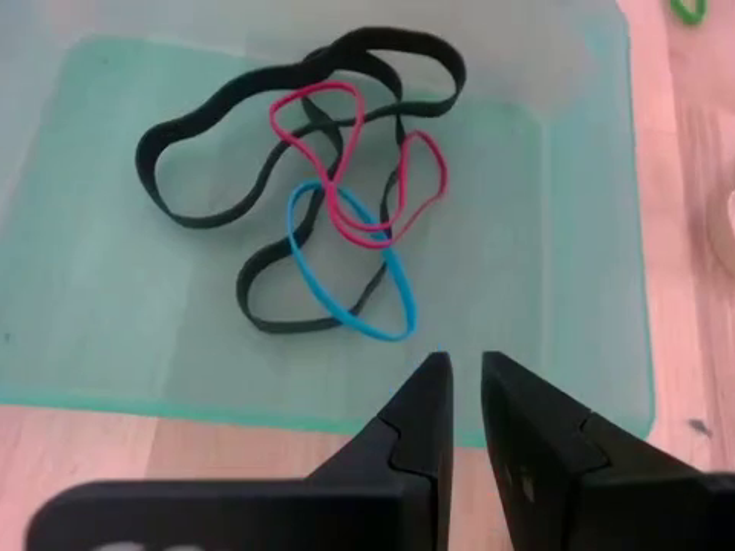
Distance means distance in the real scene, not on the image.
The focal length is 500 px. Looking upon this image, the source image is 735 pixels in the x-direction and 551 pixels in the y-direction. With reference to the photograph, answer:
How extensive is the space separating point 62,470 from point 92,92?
0.534 ft

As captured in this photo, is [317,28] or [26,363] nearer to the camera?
[26,363]

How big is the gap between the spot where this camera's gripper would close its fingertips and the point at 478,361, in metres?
0.107

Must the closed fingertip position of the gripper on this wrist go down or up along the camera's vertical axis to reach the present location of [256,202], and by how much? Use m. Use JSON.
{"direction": "up", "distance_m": 0.052}

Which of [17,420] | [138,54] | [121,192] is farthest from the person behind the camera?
[138,54]

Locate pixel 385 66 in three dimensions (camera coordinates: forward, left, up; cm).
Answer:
(23.7, -0.9, 10.0)

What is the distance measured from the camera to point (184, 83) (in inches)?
9.60

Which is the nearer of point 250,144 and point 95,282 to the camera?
point 95,282

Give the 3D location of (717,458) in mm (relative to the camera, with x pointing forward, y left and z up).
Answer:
(202, -155, -81)

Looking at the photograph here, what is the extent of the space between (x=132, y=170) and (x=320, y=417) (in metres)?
0.135

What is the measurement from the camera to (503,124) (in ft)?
0.818

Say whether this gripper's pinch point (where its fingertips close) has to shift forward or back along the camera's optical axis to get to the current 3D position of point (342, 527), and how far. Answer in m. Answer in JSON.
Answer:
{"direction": "back", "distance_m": 0.072}

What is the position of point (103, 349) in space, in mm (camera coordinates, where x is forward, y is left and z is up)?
(203, 102, -29)

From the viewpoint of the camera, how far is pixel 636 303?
223 mm

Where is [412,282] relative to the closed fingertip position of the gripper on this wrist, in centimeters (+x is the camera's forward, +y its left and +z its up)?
(11.2, 0.1, 1.7)

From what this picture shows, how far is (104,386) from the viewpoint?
0.652 feet

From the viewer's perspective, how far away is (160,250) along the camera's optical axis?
21.7 cm

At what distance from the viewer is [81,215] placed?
0.723 ft

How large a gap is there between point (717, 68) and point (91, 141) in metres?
0.338

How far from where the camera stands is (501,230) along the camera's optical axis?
9.08 inches

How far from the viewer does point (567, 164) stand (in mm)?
245

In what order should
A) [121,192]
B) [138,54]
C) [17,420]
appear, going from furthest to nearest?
1. [138,54]
2. [121,192]
3. [17,420]

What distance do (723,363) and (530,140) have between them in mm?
143

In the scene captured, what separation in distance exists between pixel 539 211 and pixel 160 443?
19.1 cm

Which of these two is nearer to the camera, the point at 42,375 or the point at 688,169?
the point at 42,375

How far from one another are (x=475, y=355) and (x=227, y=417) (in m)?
0.103

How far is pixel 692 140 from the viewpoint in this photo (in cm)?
25.6
